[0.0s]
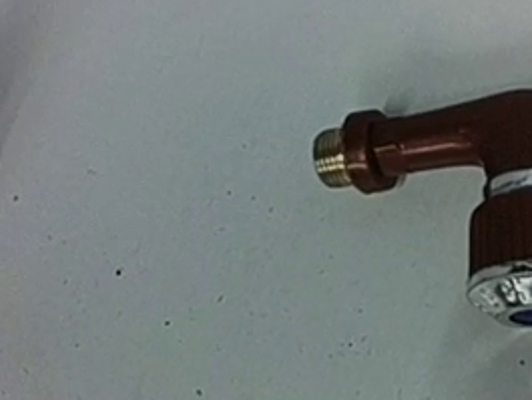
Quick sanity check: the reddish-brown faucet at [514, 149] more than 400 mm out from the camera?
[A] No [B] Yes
[A]
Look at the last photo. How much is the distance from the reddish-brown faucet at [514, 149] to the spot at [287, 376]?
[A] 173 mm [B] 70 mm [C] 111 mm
[C]
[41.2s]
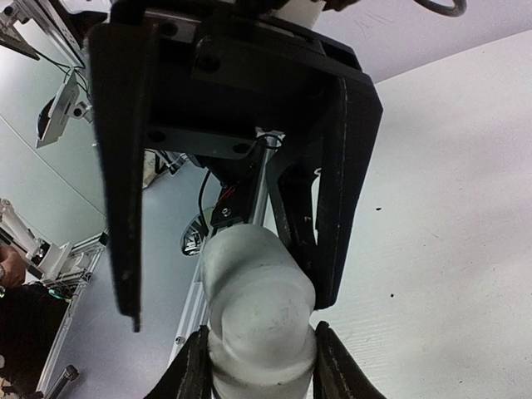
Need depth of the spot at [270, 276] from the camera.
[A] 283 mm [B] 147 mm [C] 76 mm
[C]
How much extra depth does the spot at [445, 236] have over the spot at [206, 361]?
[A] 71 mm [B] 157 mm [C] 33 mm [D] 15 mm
[B]
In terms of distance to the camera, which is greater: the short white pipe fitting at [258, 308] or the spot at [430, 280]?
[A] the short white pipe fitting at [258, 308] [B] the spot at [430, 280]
[B]
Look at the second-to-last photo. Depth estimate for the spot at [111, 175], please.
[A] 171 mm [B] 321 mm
[B]
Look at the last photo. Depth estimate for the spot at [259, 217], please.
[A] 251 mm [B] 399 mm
[B]
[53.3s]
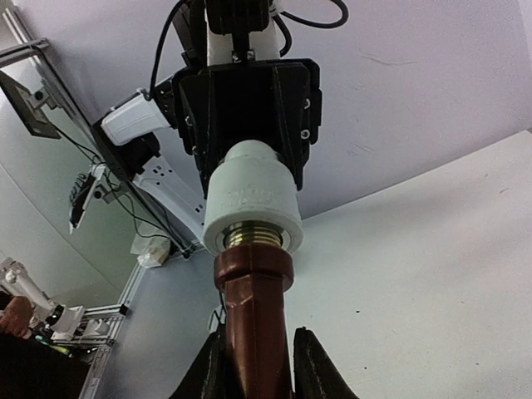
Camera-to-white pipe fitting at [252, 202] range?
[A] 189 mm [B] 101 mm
[B]
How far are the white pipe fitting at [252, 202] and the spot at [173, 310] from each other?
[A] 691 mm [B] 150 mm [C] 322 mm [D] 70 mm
[A]
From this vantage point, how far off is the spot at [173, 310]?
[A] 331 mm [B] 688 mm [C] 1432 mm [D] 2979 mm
[B]
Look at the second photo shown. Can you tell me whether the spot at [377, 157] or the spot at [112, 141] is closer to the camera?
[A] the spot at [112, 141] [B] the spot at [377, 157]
[A]
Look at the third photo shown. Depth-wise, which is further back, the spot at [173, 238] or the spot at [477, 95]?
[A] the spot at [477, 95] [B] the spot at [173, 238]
[B]
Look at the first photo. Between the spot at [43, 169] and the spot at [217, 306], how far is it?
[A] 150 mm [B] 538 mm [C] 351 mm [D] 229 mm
[A]
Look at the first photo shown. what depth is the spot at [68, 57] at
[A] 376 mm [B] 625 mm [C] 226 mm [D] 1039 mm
[A]
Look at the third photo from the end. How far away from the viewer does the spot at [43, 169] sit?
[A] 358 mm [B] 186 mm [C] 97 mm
[A]
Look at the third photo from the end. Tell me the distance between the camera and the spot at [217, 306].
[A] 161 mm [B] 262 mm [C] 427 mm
[B]
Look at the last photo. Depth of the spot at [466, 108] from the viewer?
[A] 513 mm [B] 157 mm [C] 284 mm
[A]
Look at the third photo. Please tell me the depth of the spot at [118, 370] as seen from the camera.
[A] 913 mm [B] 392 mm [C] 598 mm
[C]
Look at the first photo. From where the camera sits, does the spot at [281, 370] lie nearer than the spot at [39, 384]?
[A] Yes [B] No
[A]
